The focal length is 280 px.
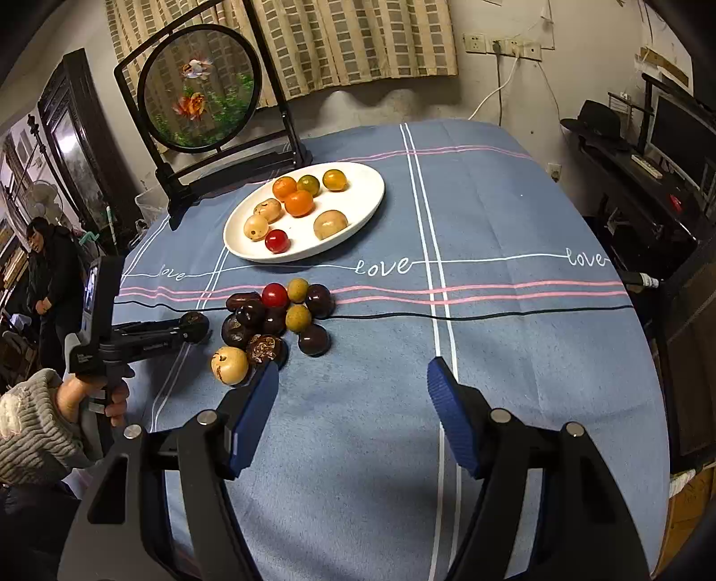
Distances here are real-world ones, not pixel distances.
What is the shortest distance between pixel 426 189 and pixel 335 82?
32.80 inches

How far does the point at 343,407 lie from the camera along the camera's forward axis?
0.22 m

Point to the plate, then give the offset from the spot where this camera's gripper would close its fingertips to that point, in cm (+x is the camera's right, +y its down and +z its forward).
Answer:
(308,251), offset (-5.6, -8.4, 18.7)

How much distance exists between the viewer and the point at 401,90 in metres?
0.88

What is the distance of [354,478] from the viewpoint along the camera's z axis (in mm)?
174

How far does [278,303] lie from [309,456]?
16.5 centimetres

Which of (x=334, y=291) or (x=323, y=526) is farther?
(x=334, y=291)

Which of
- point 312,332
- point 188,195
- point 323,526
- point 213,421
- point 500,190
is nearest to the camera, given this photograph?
point 213,421

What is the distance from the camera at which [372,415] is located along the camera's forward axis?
0.20m

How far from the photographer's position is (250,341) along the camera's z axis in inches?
10.38

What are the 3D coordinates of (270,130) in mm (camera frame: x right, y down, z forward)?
(-378, -727, 1045)

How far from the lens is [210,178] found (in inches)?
21.50

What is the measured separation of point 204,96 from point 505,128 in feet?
3.70

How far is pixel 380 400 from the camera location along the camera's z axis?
0.21 meters

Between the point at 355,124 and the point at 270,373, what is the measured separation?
1180mm

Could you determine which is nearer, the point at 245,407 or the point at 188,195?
the point at 245,407

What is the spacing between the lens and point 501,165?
38.4cm

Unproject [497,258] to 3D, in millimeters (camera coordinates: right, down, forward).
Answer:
(155, -36, 269)

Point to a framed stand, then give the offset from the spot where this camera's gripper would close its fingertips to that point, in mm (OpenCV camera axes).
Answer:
(233, 152), offset (-262, -336, 366)
